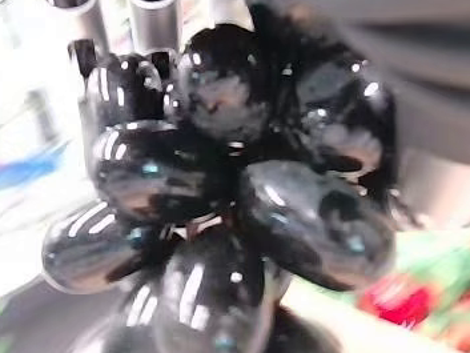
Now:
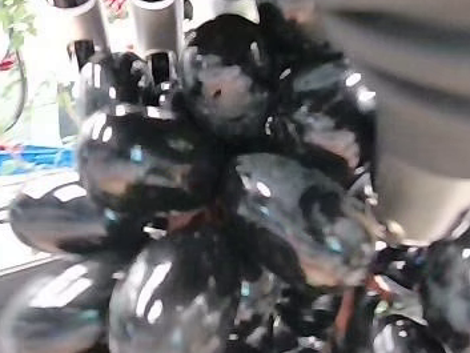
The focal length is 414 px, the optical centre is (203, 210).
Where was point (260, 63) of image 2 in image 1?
moved
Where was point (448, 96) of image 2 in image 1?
on the gripper
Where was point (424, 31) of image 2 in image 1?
on the gripper
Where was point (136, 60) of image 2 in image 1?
on the gripper
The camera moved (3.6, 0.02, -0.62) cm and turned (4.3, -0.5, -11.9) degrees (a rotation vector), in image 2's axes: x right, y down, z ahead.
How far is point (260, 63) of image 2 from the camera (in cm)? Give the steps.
Match in image 1: it moved, so can't triangulate
Depth ~ 8.1 cm
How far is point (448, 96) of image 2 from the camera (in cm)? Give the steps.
Match in image 1: it moves with the camera, so can't triangulate
Depth ~ 5.0 cm
